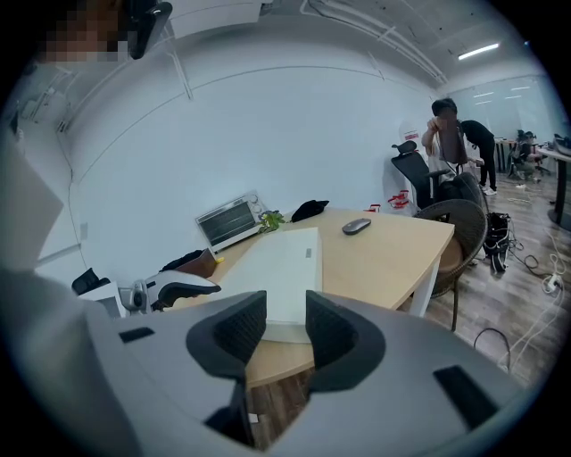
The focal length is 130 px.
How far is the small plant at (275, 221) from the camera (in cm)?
50.4
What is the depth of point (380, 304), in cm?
16.6
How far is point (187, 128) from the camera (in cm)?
78.7
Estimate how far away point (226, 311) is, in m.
0.06
